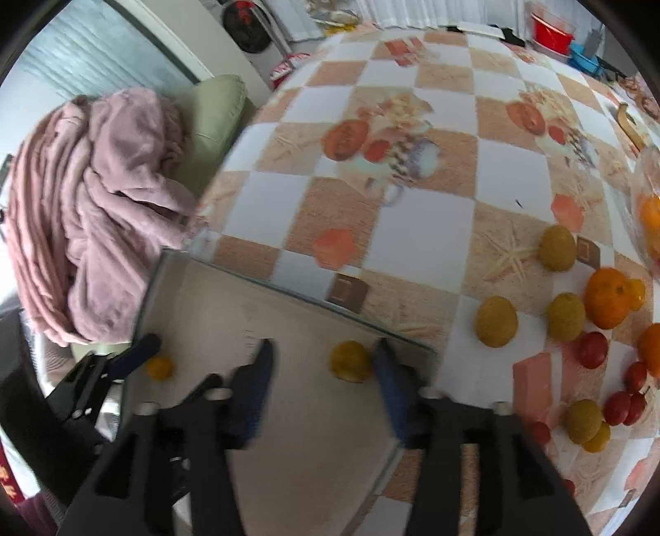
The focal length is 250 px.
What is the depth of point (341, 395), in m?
0.134
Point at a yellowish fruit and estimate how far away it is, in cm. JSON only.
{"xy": [496, 320], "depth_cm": 10.3}
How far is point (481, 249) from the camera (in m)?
0.133
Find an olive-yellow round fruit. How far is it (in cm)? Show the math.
Pixel: (349, 358)
Edge pixels: (350, 341), (350, 382)
Span in pixels = 382 - 341 = 41 px
Actual span ≈ 2.1 cm
Distance from the camera = focal length · actual span / span in pixels = 250 · 2.1 / 41 = 12.8 cm
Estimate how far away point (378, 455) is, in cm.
11.8
